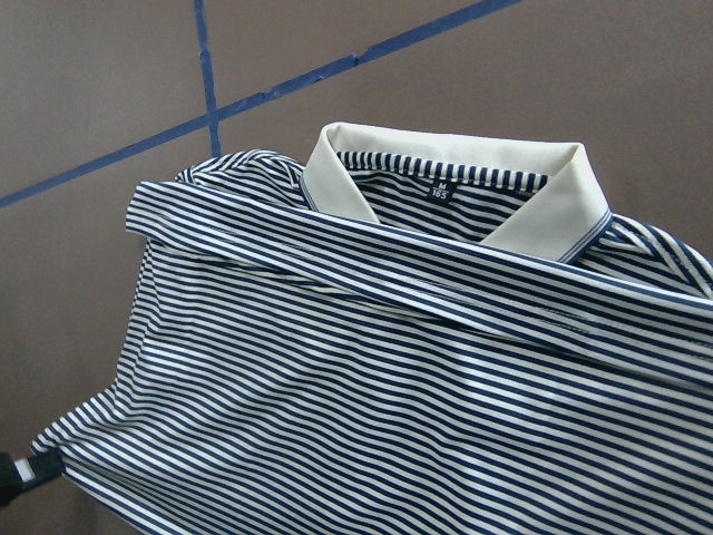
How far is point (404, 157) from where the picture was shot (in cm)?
29.6

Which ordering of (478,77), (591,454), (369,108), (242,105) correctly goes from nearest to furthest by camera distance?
(591,454), (478,77), (369,108), (242,105)

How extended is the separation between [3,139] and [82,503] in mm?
359

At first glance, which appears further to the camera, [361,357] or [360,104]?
[360,104]

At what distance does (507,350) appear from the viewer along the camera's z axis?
25.8 centimetres

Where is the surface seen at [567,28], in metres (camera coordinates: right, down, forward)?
(0.121, -0.137, 0.297)

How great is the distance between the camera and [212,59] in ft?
1.33

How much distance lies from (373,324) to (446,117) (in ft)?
0.46

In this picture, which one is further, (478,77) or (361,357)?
(478,77)

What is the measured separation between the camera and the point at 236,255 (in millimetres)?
319

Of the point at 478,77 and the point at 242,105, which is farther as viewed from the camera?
the point at 242,105

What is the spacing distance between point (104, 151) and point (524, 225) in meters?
0.37

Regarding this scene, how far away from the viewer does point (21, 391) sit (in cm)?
47.7

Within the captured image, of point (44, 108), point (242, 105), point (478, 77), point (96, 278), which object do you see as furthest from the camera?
point (44, 108)

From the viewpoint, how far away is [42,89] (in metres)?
0.49

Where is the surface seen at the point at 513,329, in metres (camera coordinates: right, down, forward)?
(0.077, 0.031, 0.255)

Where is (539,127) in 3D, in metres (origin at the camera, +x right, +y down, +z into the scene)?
(0.106, -0.080, 0.299)

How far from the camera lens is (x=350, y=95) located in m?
0.35

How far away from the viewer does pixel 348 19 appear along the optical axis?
358mm

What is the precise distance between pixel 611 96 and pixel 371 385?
20.8 centimetres

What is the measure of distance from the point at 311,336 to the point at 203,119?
209mm

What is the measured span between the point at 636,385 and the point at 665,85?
6.26 inches

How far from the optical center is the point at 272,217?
0.31 metres
